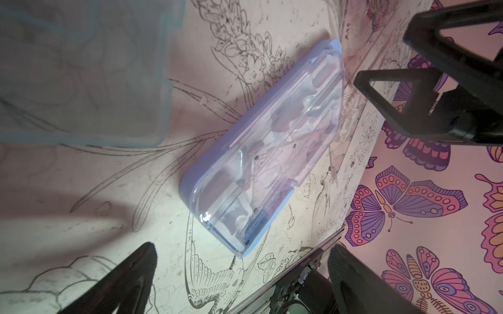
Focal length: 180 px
Operator: Give the two-axis move, ignoring depth, that centers the gripper on the pale blue plastic case @ 238,185. (Unit: centimeters)
Robot: 0.4 left, 0.4 up
Operator: What is the projected distance from the fingertips to the pale blue plastic case @ 238,185 along the approach direction, in centimeters? Just the number.
Robot: 5.1
